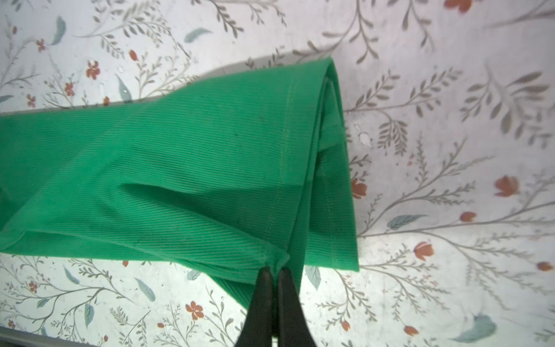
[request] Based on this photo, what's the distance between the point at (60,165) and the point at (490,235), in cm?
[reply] 33.2 centimeters.
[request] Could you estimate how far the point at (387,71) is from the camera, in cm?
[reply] 12.0 centimeters.
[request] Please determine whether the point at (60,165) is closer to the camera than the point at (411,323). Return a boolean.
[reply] False
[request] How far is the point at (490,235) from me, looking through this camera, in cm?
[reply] 11.8 centimeters.
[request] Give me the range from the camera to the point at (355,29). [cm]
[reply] 12.1 centimeters.
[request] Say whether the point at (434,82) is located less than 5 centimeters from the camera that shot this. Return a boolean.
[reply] False
